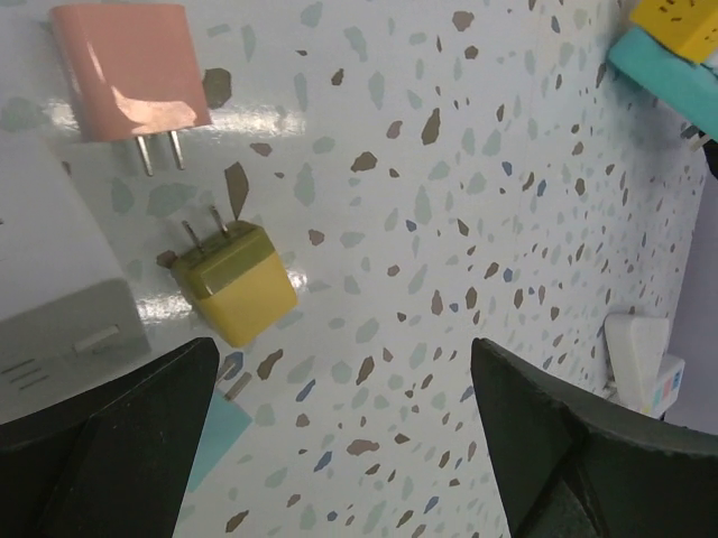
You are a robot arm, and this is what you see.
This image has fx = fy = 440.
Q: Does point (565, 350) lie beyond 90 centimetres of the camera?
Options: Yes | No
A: No
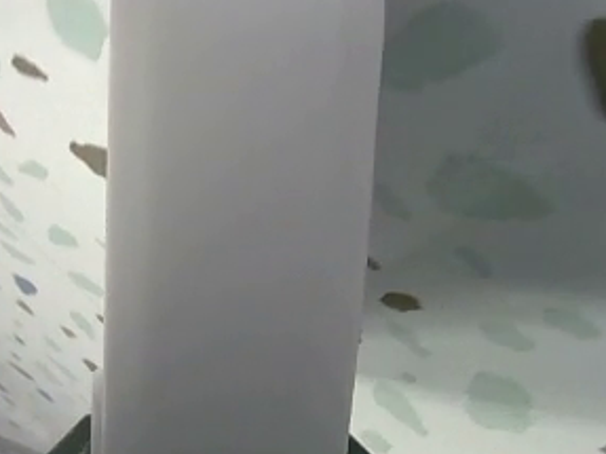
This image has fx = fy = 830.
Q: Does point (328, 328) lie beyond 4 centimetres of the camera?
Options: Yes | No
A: Yes
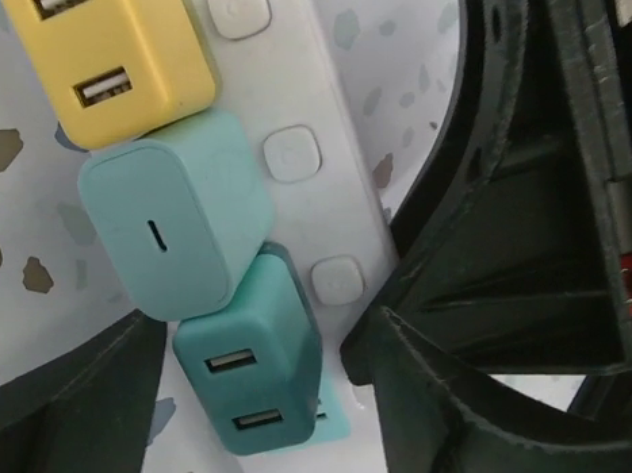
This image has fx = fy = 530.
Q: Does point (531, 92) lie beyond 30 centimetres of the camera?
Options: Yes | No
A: No
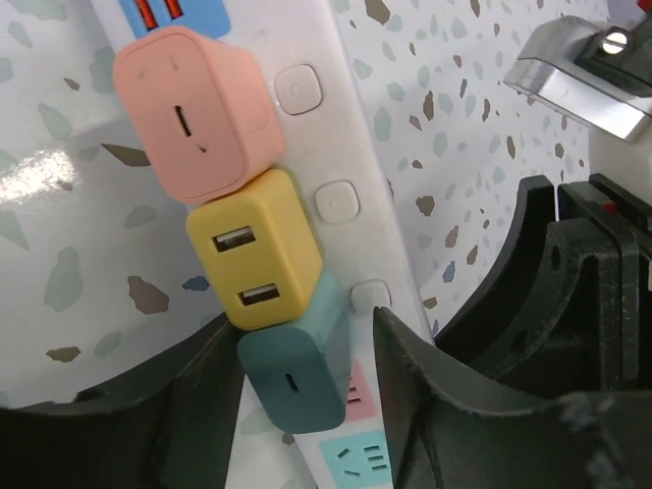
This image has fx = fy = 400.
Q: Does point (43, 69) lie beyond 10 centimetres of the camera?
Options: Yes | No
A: Yes
